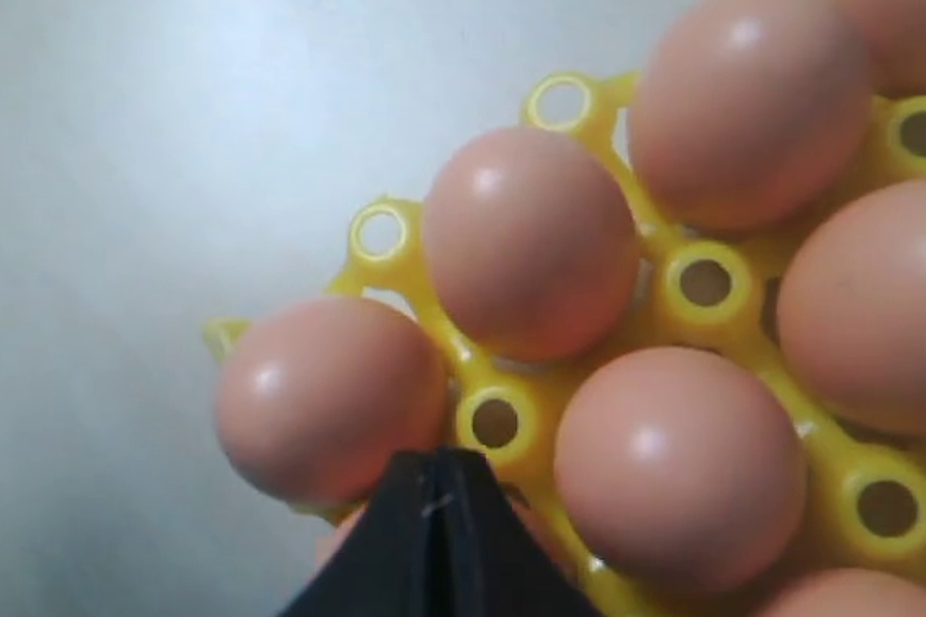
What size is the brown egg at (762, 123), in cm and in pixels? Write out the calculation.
Real size ≈ 4.1 cm
Opposite edges: (677, 21), (821, 193)
Size in pixels = √((821 - 677)² + (193 - 21)²) = 224 px
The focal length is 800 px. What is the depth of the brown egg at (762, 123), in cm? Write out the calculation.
Depth = focal length · real size / size in pixels = 800 · 4.1 / 224 = 14.6 cm
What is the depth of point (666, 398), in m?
0.128
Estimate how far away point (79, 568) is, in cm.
22.7
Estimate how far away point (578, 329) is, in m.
0.153
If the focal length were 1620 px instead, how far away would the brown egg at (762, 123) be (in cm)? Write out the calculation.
Depth = focal length · real size / size in pixels = 1620 · 4.1 / 224 = 29.7 cm
